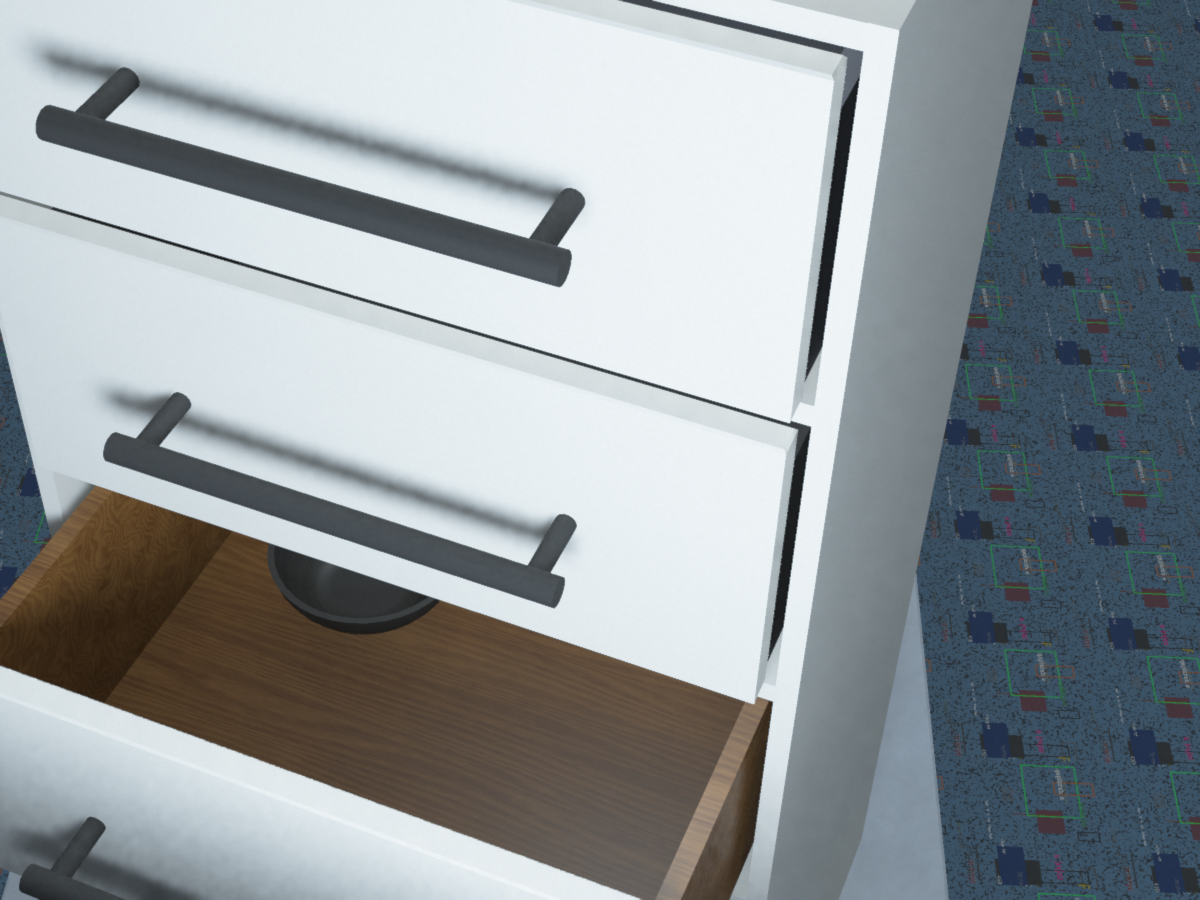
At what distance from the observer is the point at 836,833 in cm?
100.0

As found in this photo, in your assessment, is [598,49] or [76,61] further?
[76,61]

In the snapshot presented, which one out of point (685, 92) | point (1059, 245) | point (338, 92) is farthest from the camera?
point (1059, 245)

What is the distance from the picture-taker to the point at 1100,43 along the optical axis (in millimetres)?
3344

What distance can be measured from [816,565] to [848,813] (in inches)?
16.01

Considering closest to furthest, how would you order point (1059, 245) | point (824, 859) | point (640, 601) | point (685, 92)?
point (685, 92), point (640, 601), point (824, 859), point (1059, 245)

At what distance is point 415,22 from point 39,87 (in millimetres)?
147

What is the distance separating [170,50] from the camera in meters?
0.602

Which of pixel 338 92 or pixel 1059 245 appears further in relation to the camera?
pixel 1059 245

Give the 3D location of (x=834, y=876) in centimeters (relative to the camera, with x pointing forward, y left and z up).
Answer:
(106.1, -12.4, -22.6)

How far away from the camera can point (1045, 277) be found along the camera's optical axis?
2.901m

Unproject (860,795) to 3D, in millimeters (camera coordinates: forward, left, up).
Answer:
(1069, -139, -184)

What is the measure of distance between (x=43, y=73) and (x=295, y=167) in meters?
0.089

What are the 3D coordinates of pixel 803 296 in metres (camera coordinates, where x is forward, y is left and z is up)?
(0.569, -0.058, 0.044)

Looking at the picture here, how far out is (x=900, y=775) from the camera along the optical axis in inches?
46.99

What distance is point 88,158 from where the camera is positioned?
25.48 inches

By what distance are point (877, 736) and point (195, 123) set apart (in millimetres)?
580

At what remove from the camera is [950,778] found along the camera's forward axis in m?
2.260

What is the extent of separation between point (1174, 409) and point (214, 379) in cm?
220.7

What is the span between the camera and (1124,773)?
227.2 cm

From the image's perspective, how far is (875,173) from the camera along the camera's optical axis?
54.6 cm

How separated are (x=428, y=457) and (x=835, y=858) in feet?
1.477

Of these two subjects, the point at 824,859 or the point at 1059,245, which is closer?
the point at 824,859
